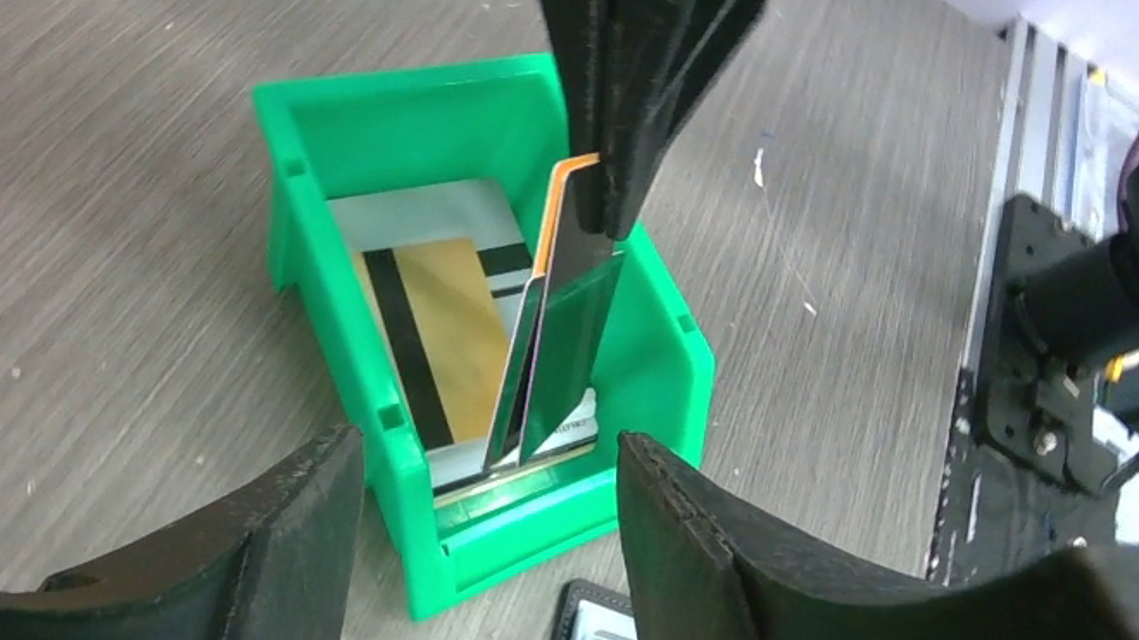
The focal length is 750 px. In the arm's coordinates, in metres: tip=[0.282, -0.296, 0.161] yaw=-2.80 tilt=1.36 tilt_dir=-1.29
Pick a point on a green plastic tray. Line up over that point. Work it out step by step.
Green plastic tray: at (401, 128)
Spot straight below the gripper: (408, 538)
Offset right in the image ≈ -0.013 m
Offset up in the image ≈ 0.153 m
Image right, in the arm's axes = (cos(yaw), sin(yaw)) = (cos(-2.80), sin(-2.80)) = (-0.942, -0.335)
Image up, in the arm's axes = (-sin(yaw), cos(yaw)) = (0.335, -0.942)
Move = offset right * image right + offset up * image up = -0.013 * (-0.942, -0.335) + 0.153 * (0.335, -0.942) = (0.064, -0.140) m
Goal = tip + move = (0.282, -0.296) + (0.064, -0.140) = (0.346, -0.436) m
Length of the move = sqrt(0.064^2 + (-0.140)^2) = 0.154 m
Lined up before moving (within 0.02 m)? 0.154 >= 0.02, so no
